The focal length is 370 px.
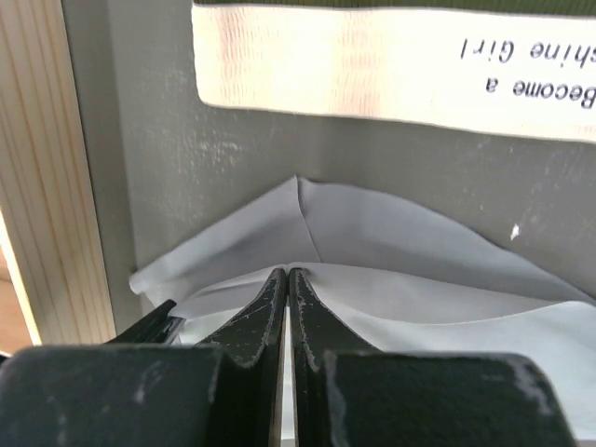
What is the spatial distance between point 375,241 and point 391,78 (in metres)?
0.069

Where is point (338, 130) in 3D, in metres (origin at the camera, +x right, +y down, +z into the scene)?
(0.016, -0.038, 0.146)

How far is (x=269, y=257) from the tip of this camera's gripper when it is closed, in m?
0.036

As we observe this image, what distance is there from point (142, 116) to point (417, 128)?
0.399ft

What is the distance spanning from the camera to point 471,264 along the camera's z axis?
157 millimetres

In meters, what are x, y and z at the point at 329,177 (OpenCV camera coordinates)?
(0.013, -0.021, 0.157)

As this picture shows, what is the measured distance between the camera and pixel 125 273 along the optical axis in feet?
0.718

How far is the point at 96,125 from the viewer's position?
177mm

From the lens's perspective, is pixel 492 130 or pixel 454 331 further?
pixel 454 331

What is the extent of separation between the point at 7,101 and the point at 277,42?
108mm

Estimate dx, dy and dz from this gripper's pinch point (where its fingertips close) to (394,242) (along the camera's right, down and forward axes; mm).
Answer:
(46, -13, 13)

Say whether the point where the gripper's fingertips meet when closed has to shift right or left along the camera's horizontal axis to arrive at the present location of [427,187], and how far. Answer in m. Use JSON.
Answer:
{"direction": "right", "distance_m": 0.056}

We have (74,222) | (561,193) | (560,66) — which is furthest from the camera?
(74,222)

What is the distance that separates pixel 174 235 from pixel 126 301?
0.230 ft

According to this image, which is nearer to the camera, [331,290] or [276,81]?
[276,81]

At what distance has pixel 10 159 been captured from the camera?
14.8 cm

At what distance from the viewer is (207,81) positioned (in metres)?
0.146

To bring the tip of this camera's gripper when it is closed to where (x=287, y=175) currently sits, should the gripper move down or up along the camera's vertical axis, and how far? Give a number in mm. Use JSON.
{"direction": "up", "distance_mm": 43}

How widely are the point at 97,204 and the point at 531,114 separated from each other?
0.207m

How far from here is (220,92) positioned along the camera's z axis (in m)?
0.147

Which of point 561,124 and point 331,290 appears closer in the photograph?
point 561,124

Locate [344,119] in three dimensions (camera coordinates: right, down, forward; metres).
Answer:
(0.018, -0.042, 0.144)

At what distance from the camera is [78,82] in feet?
0.554

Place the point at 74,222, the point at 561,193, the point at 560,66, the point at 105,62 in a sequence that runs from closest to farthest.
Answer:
the point at 560,66 < the point at 561,193 < the point at 105,62 < the point at 74,222

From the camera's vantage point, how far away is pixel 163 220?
0.192 metres

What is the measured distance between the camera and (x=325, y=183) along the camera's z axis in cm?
15.8

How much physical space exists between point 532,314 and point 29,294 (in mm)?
232
